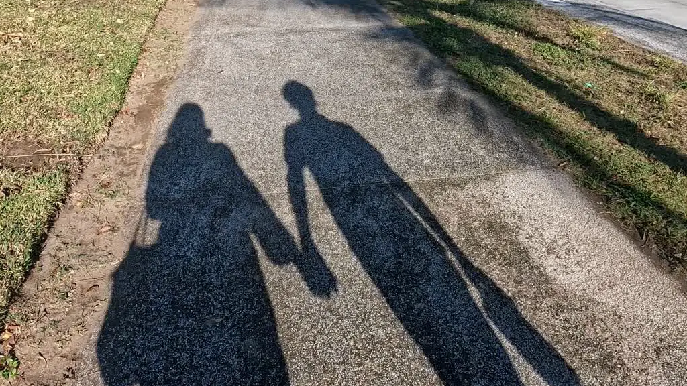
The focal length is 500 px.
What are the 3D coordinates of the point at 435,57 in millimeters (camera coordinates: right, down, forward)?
(1223, -1817, 6728)

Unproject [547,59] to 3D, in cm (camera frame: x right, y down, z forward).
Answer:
(259, -170, 653)

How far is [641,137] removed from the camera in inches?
186

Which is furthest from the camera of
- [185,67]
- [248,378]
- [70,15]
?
[70,15]

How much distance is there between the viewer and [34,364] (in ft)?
7.95

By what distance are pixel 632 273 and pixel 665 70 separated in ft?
13.6

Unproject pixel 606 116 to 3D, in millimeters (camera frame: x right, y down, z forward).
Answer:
(2593, -756, 5101)

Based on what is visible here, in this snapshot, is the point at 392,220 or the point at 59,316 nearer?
the point at 59,316

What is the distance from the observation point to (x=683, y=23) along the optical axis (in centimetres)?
829

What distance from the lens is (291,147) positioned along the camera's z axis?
4478 millimetres

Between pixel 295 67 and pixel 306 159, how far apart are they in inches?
94.6

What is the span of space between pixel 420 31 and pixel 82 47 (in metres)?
4.86

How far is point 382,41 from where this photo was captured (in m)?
7.31

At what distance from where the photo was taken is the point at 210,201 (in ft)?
12.1

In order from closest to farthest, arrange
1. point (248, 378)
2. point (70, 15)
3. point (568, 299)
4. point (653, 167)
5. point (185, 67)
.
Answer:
point (248, 378) → point (568, 299) → point (653, 167) → point (185, 67) → point (70, 15)

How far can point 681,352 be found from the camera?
269 centimetres

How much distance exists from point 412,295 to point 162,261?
1578 mm

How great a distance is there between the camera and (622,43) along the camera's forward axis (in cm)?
714

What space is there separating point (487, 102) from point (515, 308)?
310 cm

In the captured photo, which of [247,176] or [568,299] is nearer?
[568,299]

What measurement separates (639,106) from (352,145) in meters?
3.07

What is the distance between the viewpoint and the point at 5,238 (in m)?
3.08
